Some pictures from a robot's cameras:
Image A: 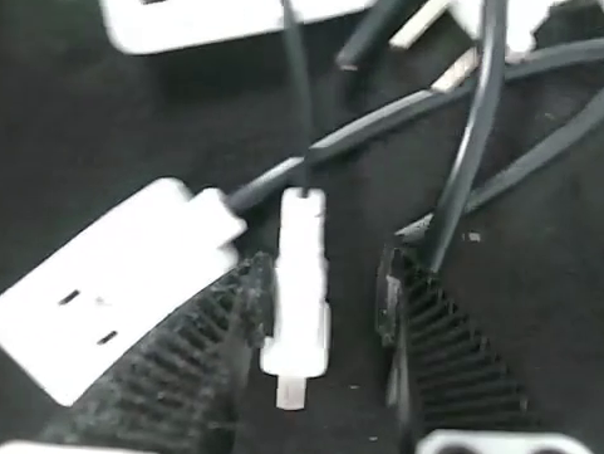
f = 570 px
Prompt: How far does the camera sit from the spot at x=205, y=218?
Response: 4.6 in.

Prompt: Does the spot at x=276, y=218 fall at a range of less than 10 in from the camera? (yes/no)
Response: Yes.

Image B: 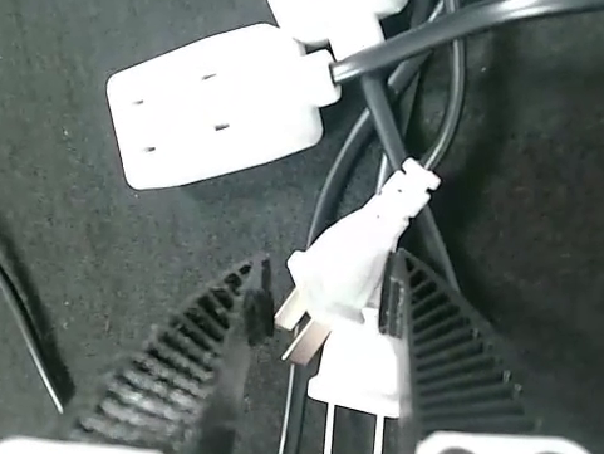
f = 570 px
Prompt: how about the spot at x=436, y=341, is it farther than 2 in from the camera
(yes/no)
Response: Yes.

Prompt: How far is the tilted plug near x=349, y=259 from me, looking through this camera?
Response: 4.7 in.

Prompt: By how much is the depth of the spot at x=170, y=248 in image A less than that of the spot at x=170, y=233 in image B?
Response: 1.7 in.

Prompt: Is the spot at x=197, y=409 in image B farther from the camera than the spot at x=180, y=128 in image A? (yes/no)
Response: No.

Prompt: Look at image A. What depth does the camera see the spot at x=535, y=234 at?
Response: 5.1 in.

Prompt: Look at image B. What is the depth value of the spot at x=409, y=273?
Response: 4.6 in.

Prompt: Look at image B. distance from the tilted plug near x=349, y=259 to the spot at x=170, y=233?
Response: 2.5 in.

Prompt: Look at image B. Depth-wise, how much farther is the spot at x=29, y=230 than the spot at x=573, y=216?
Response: 2.4 in.

